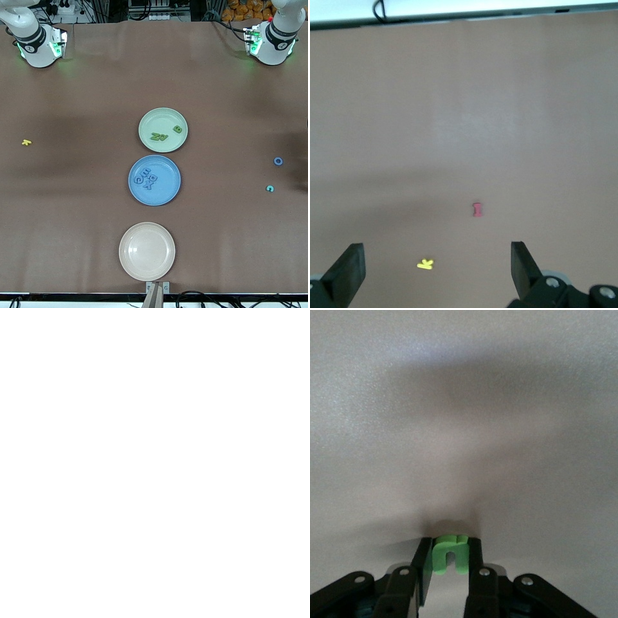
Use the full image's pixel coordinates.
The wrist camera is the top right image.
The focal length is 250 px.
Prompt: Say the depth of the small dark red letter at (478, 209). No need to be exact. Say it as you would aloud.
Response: five hundred eighty-seven millimetres

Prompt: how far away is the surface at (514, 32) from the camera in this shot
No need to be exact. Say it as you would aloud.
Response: five hundred ninety millimetres

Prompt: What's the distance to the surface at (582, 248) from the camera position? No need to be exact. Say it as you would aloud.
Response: six hundred seventeen millimetres

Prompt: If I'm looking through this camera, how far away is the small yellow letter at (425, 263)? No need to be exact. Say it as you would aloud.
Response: five hundred seventy-six millimetres

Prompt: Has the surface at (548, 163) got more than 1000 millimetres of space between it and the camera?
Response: nope

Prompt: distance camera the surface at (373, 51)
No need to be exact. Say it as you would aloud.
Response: five hundred sixty millimetres

